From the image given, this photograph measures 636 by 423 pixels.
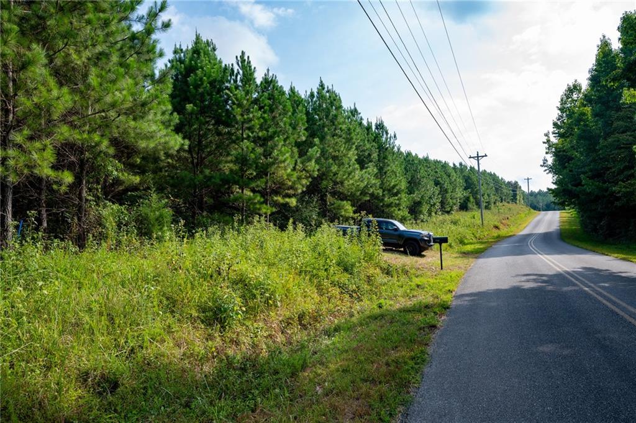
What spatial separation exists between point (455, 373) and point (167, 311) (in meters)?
4.32

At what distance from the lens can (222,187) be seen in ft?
44.9

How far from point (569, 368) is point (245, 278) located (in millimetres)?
5222

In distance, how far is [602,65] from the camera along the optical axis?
71.7 feet

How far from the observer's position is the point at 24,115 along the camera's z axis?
541 centimetres

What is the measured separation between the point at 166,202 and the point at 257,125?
18.6ft

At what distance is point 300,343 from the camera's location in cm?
518

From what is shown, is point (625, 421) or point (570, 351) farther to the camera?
point (570, 351)

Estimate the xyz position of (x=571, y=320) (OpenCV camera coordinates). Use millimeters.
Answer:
(4329, 1870, 5148)

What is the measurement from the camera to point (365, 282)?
9.06m

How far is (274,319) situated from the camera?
5816 millimetres

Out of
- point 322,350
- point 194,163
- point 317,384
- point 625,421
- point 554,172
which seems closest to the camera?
point 625,421

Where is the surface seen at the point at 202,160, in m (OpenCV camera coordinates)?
(-5.38, -2.37, 13.98)

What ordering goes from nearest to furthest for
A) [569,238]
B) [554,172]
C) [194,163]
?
[194,163], [569,238], [554,172]

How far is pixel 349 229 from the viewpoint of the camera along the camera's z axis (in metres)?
11.4

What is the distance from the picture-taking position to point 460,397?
3150mm

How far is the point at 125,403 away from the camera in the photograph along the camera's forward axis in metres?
3.29

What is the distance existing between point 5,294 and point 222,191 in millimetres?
10843

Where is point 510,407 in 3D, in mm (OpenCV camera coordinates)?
(1873, 1906, 2924)

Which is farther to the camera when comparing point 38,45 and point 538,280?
point 538,280

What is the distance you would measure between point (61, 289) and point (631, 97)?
17.9 metres

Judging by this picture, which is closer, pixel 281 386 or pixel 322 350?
pixel 281 386

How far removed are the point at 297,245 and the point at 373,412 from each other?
5786 millimetres
